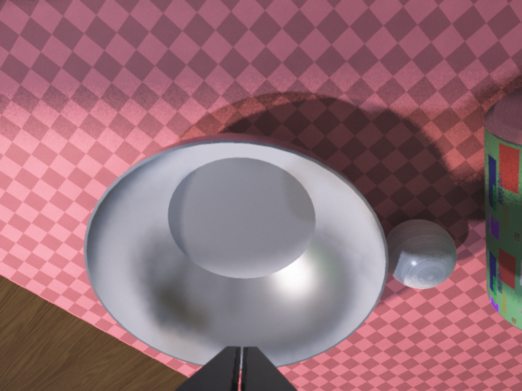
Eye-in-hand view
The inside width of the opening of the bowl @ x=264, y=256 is 14.7 centimetres.
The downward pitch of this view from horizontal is 58 degrees.
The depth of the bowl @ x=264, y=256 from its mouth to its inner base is 4.7 centimetres.
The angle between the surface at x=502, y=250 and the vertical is 14 degrees.
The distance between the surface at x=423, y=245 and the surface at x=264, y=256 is 9.4 centimetres.
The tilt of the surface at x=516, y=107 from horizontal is 90 degrees.
